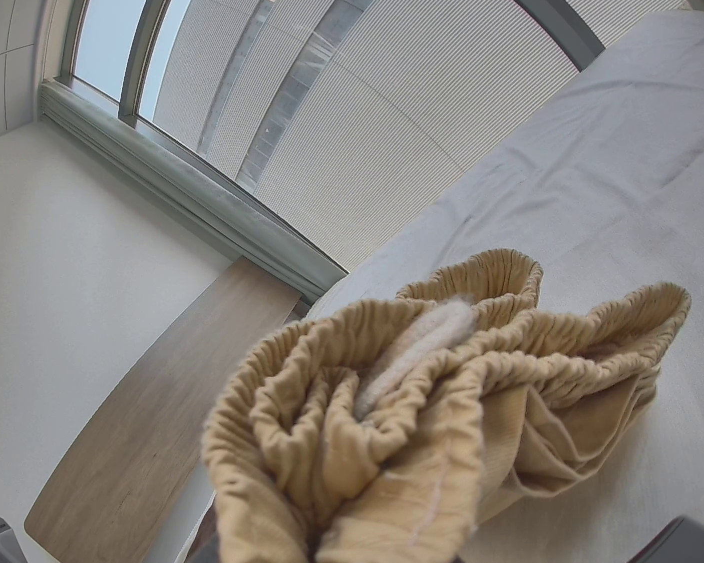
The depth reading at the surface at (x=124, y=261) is 0.945 metres.
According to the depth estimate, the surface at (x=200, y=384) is 0.814 metres from the camera.
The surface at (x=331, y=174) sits 1.119 metres from the camera.
